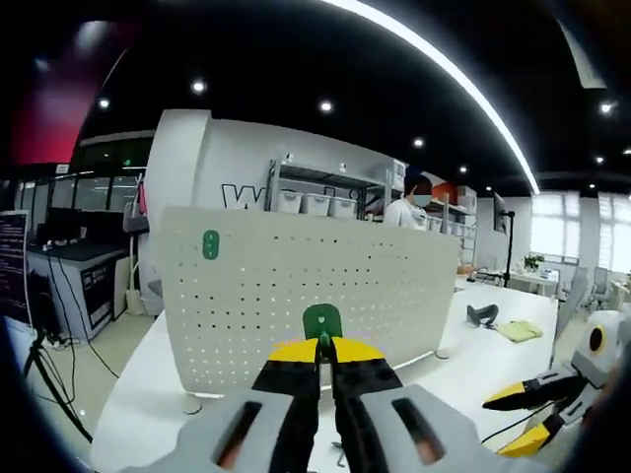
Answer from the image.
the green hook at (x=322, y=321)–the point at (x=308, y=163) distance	3.00 m
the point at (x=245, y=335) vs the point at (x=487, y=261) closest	the point at (x=245, y=335)
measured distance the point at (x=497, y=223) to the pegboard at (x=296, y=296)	2.07 m
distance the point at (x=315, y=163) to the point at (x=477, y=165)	3.67 m
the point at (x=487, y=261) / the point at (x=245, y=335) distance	5.49 m
